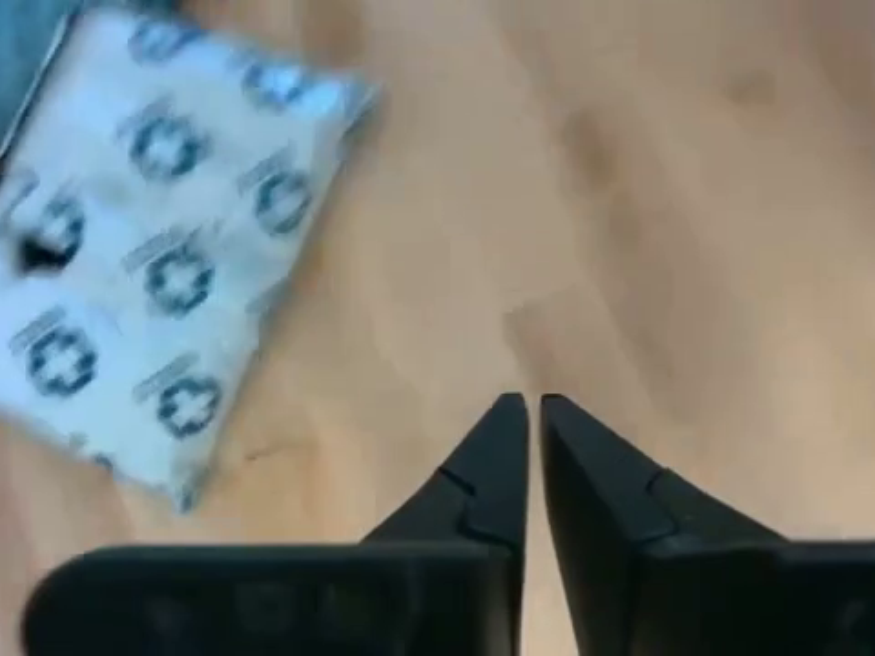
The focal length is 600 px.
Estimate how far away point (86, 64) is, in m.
0.222
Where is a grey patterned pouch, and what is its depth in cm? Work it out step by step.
Pixel: (133, 239)
Edges: (47, 439), (225, 36)
Size in pixels = √((225 − 47)² + (439 − 36)²) = 441 px
Actual size ≈ 16.8 cm
Distance = focal length × actual size / size in pixels = 600 × 16.8 / 441 = 22.9 cm
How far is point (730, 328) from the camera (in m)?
0.231
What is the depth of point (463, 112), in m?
0.253
